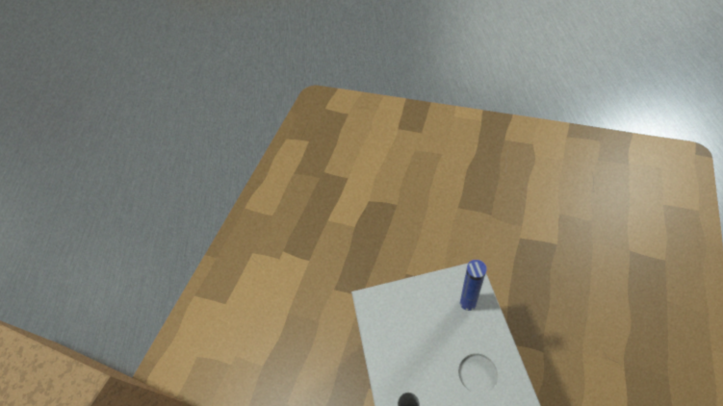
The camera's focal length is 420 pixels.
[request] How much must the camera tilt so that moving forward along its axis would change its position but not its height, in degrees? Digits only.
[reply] 55
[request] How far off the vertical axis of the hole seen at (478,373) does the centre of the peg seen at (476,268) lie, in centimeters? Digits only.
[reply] 3.2
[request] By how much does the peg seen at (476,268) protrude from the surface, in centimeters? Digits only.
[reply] 3.9
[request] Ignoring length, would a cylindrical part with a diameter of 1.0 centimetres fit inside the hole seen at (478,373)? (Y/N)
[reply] Y.
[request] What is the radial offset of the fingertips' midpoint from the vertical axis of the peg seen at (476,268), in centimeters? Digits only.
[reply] 6.4
